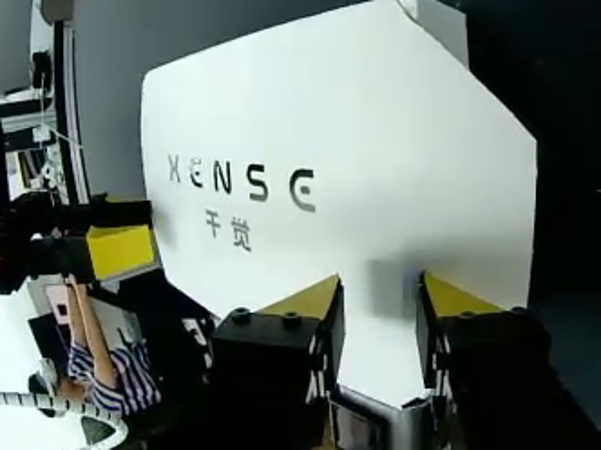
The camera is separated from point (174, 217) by 9.1 inches.
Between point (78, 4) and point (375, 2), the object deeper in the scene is point (78, 4).
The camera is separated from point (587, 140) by 3.6 inches.
